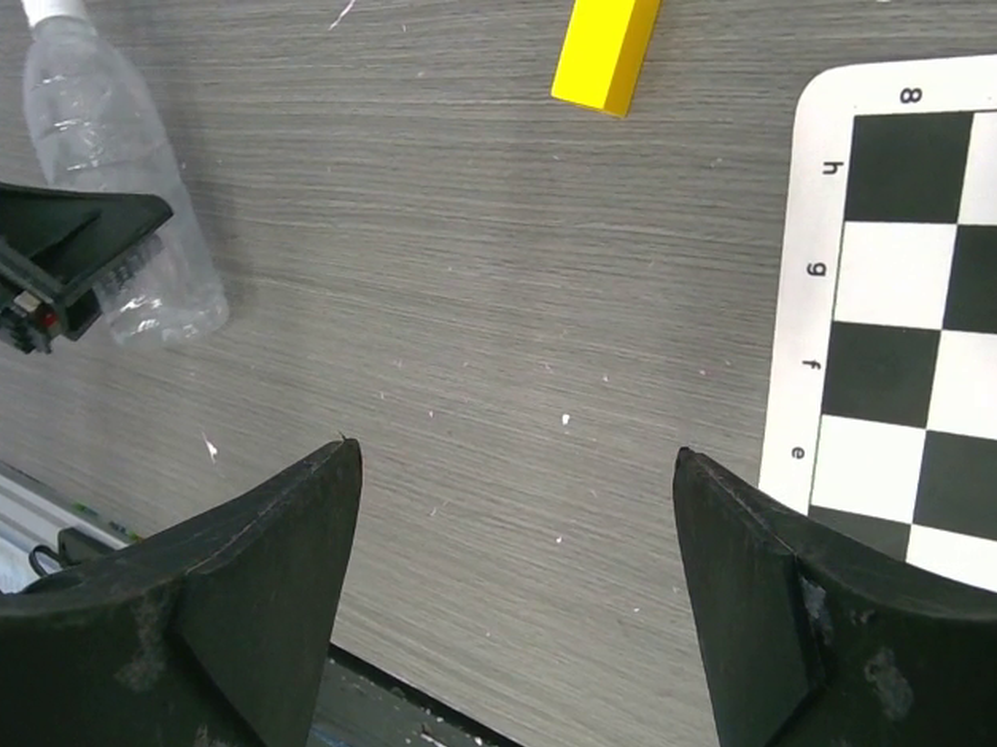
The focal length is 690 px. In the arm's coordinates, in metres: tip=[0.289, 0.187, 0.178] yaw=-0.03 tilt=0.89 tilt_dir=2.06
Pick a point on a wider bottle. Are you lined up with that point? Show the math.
Wider bottle: pixel (94, 126)
Where the gripper would land if it went straight down: (720, 378)
Gap right in the image ≈ -0.334 m
Gap up in the image ≈ 0.124 m
Image right, in the arm's axes = (cos(yaw), sin(yaw)) = (cos(-0.03), sin(-0.03)) = (1.000, -0.030)
Image up, in the arm's axes = (-sin(yaw), cos(yaw)) = (0.030, 1.000)
Move = gap right * image right + gap up * image up = -0.334 * (1.000, -0.030) + 0.124 * (0.030, 1.000) = (-0.330, 0.134) m
New position = tip + move = (0.289, 0.187) + (-0.330, 0.134) = (-0.041, 0.321) m
Distance to move = sqrt((-0.330)^2 + 0.134^2) = 0.356 m
Lined up (within 0.02 m)? 0.356 >= 0.02, so no
